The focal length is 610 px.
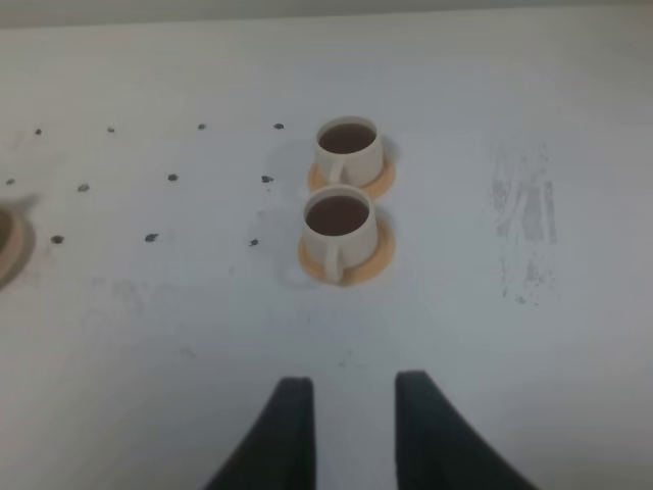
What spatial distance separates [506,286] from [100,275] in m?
0.306

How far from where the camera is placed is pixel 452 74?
60.3 centimetres

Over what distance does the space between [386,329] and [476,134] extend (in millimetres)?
217

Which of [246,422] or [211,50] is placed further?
[211,50]

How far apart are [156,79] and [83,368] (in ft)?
1.152

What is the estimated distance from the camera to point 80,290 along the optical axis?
47.5 cm

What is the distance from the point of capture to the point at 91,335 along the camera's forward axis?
1.463 ft

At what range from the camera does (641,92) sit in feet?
1.805

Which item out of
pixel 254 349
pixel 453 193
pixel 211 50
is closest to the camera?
pixel 254 349

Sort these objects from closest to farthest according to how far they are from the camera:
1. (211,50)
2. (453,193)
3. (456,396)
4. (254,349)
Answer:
(456,396), (254,349), (453,193), (211,50)

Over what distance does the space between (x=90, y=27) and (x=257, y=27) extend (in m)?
0.215

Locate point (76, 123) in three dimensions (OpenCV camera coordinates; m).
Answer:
(-0.249, -0.126, 0.623)

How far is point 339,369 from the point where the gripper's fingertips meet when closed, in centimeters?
28.8

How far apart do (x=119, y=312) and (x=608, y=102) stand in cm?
44.7

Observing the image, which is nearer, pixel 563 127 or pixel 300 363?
pixel 300 363

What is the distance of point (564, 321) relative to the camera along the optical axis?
40.7 cm

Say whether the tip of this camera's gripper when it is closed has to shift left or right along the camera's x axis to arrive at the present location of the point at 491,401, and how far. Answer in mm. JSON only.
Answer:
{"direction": "right", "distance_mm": 97}

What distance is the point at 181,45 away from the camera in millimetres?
702

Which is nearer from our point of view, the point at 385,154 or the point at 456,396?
the point at 456,396

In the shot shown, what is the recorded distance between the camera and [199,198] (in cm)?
52.8

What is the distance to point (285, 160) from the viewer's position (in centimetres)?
54.8

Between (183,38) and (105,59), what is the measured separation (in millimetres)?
90

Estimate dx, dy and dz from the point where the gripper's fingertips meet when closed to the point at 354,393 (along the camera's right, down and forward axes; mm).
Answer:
(15, 61, 271)

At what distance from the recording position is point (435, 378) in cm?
39.1

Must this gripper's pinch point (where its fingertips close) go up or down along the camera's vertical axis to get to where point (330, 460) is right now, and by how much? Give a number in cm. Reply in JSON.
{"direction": "down", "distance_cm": 9.4}

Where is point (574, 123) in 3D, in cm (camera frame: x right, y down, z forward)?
(21.6, -10.8, 53.4)

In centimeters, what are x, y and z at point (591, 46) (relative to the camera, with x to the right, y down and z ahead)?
(26.0, -19.7, 60.5)
